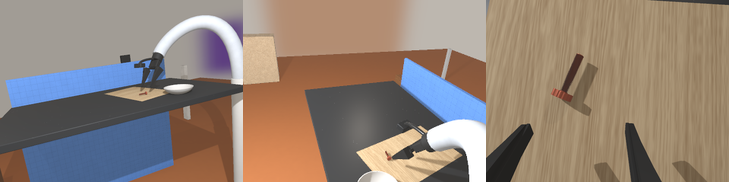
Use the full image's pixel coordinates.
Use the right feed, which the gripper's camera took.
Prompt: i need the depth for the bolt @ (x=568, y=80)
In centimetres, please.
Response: 14.4 cm

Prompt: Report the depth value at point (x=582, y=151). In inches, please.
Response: 5.8 in

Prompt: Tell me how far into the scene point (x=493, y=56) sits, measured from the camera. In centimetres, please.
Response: 16.3 cm

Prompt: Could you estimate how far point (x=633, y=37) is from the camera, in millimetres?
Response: 161 mm

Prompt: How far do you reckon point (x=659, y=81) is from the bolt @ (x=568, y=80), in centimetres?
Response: 8.8 cm

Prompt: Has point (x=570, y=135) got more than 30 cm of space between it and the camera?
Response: No

